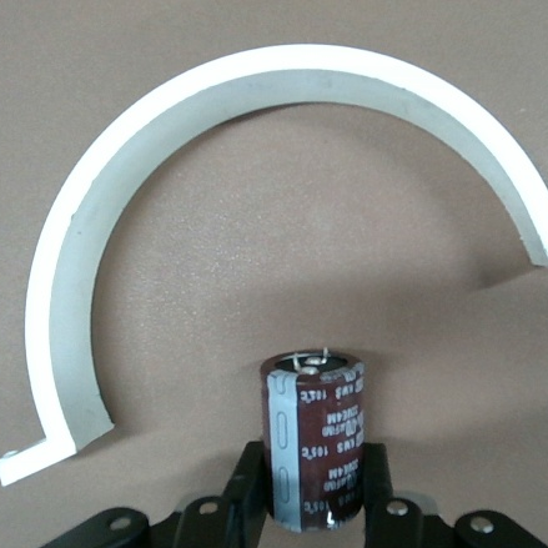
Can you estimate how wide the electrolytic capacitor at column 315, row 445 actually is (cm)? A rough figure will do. roughly 3 cm
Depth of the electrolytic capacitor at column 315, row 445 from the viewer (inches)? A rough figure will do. Close to 5 in.
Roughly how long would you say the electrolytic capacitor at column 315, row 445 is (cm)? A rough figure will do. Roughly 5 cm.
